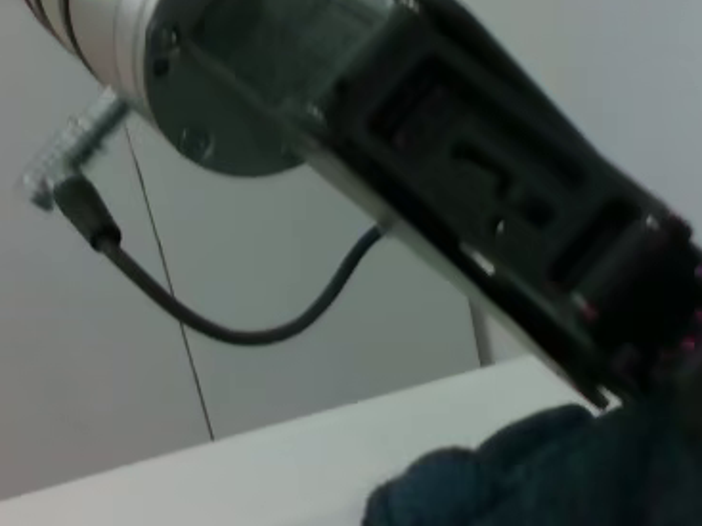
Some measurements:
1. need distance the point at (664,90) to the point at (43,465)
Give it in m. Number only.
0.98
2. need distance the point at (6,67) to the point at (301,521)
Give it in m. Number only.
0.83
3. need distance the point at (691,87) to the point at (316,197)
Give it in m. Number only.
0.69
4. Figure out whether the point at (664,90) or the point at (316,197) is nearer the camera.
point at (664,90)
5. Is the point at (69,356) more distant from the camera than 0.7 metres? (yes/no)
yes
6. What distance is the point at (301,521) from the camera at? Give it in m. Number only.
0.60
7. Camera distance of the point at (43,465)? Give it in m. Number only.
1.45
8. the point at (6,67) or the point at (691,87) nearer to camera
point at (691,87)
